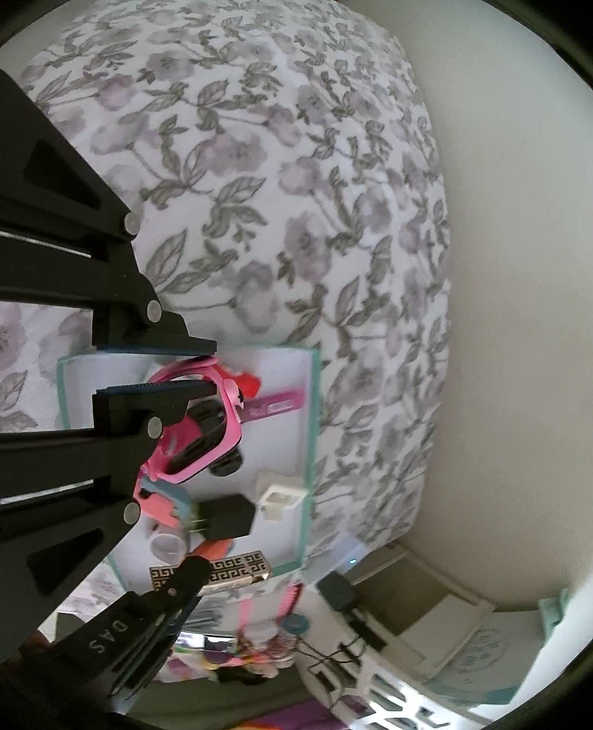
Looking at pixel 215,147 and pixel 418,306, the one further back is pixel 418,306.
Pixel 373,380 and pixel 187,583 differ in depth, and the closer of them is pixel 187,583.
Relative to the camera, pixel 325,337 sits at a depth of 29.7 centimetres.
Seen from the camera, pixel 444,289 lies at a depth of 39.0 centimetres.
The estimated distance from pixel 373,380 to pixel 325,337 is 8.6 centimetres.
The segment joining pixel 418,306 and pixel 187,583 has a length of 40.7 centimetres.
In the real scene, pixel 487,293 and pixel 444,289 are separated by 8.5 centimetres, point to point.
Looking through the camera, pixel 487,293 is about 37.0 centimetres away.
